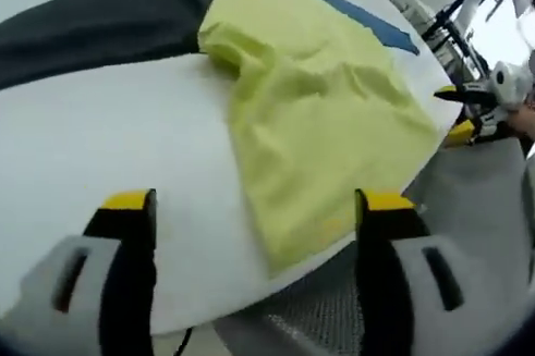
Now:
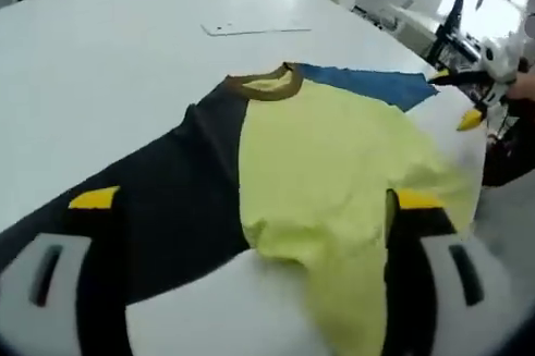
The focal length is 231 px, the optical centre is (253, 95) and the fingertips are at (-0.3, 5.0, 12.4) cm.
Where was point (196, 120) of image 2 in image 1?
out of view
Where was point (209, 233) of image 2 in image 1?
[169, 31]
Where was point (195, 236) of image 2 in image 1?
[156, 30]
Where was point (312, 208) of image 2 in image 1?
[265, 43]
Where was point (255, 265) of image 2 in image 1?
[197, 63]
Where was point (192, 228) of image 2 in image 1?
[156, 25]
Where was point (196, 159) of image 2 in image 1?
out of view
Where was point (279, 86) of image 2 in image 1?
out of view
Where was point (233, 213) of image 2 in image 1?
[195, 24]
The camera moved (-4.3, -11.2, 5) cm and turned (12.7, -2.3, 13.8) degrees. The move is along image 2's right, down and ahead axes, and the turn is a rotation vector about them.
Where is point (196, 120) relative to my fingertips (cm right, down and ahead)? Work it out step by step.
Same point in image 1: out of view, so can't triangulate
Estimated depth ~ 26.5 cm
Right of the camera ~ -6.7 cm
Down from the camera ~ 3.0 cm
Offset = (right, down, depth) - fingertips = (-6.7, 3.0, 26.5) - (-0.3, 5.0, 12.4) = (-6.4, -2.0, 14.1) cm
Between the fingers? no
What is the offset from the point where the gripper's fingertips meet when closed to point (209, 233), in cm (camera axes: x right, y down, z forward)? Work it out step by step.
Same point in image 1: (169, 31)
Lens distortion: too large to triangulate
Estimated depth ~ 17.0 cm
Right of the camera ~ -3.7 cm
Down from the camera ~ 11.8 cm
Offset = (right, down, depth) - fingertips = (-3.7, 11.8, 17.0) - (-0.3, 5.0, 12.4) = (-3.4, 6.8, 4.6) cm
Between the fingers? no
